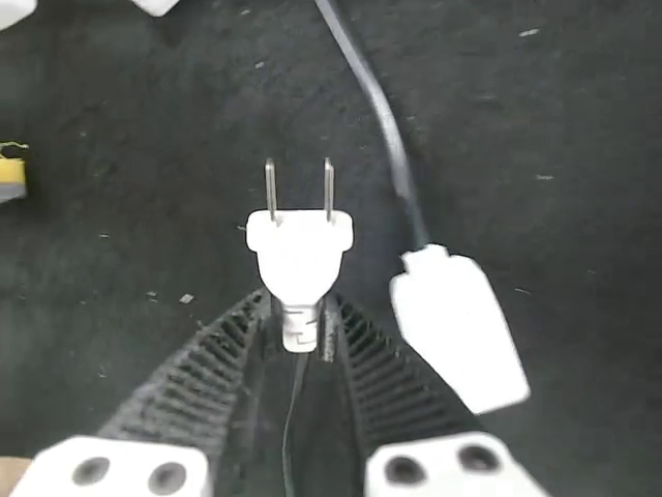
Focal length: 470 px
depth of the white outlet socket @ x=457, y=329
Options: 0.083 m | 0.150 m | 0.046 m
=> 0.150 m
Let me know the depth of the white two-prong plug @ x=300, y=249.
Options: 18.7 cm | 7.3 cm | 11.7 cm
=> 11.7 cm
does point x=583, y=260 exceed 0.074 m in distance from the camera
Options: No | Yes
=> Yes
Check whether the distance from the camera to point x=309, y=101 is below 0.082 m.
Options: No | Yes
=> No
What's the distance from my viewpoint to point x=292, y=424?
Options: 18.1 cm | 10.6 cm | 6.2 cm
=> 18.1 cm
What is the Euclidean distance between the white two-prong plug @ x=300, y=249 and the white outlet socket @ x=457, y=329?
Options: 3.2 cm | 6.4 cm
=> 6.4 cm
